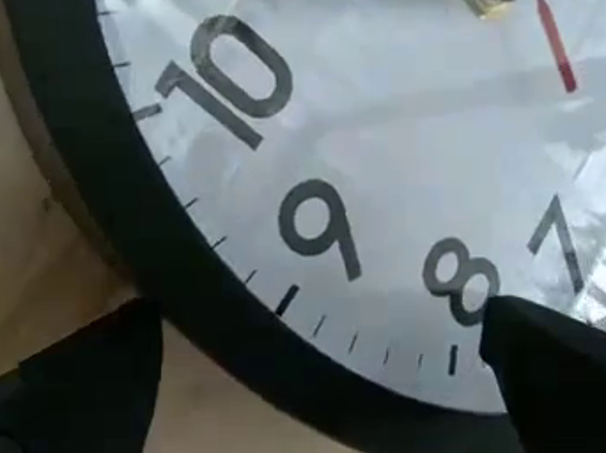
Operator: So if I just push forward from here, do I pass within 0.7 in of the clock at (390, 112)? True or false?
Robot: false
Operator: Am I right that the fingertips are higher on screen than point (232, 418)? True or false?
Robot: true
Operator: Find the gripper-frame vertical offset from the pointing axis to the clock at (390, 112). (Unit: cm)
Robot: up: 3.5 cm
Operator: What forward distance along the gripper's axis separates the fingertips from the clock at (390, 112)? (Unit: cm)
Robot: about 3.2 cm
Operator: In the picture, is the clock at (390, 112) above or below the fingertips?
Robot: above
